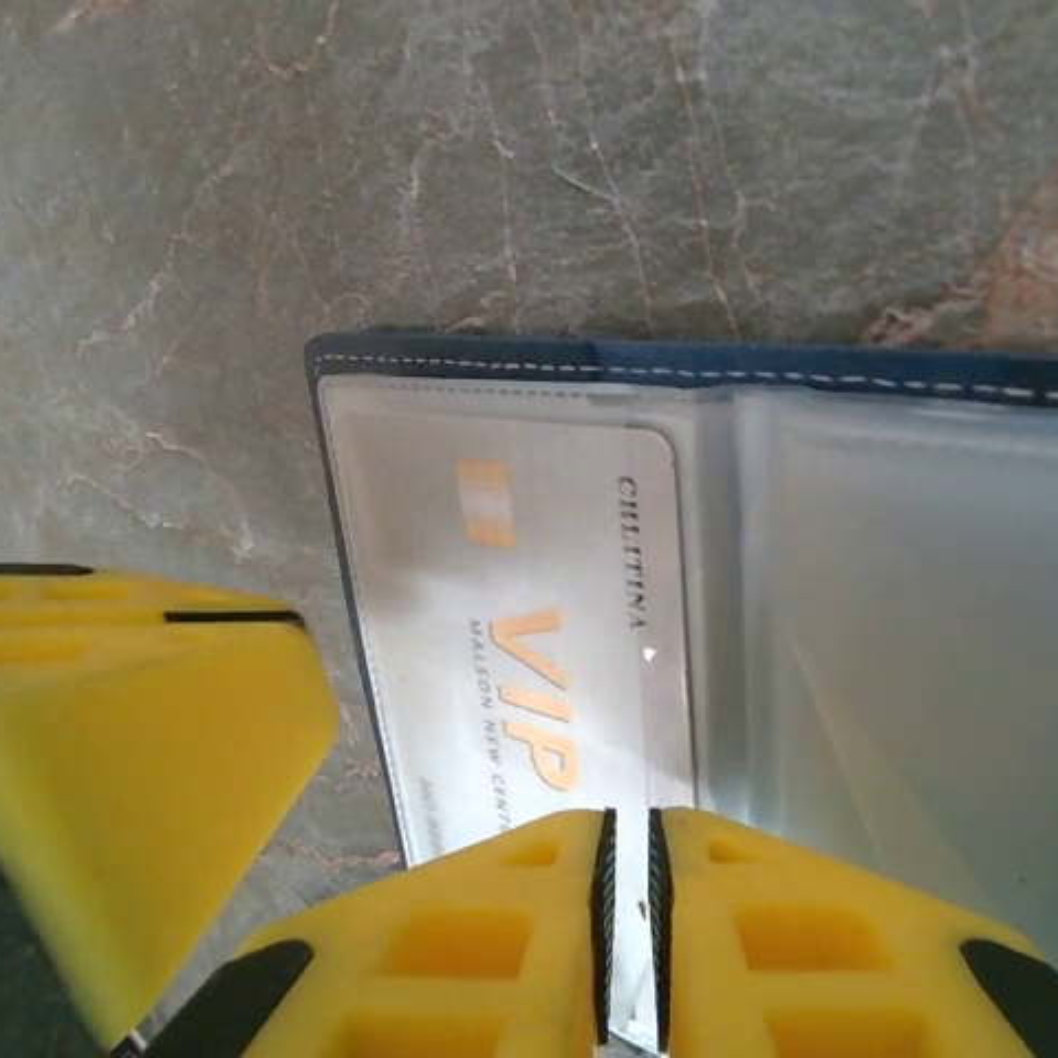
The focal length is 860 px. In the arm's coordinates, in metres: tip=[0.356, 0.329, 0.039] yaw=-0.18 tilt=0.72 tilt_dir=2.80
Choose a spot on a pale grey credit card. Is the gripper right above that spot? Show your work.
Pale grey credit card: pixel (512, 545)
Spot straight below the gripper: (686, 804)
Offset right in the picture ~ -0.026 m
Offset up in the picture ~ 0.026 m
Picture right, in the arm's axes = (cos(yaw), sin(yaw)) = (cos(-0.18), sin(-0.18)) = (0.984, -0.179)
Picture up, in the arm's axes = (-sin(yaw), cos(yaw)) = (0.179, 0.984)
Move = offset right * picture right + offset up * picture up = -0.026 * (0.984, -0.179) + 0.026 * (0.179, 0.984) = (-0.021, 0.030) m
Goal = tip + move = (0.356, 0.329) + (-0.021, 0.030) = (0.335, 0.359) m
Length of the move = sqrt((-0.021)**2 + 0.030**2) = 0.037 m
Lined up (within 0.02 m)? 0.037 >= 0.02, so no
